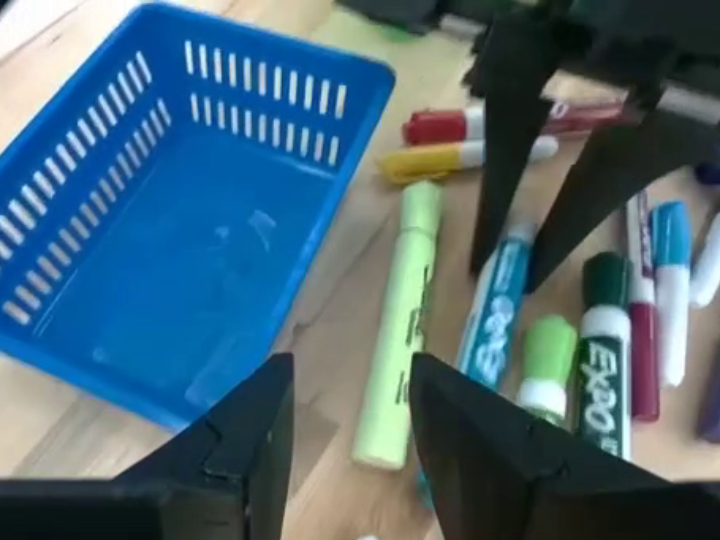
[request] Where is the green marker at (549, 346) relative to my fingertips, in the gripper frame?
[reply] right 7.8 cm; down 2.7 cm; forward 7.2 cm
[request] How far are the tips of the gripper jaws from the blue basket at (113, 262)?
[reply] 14.6 cm
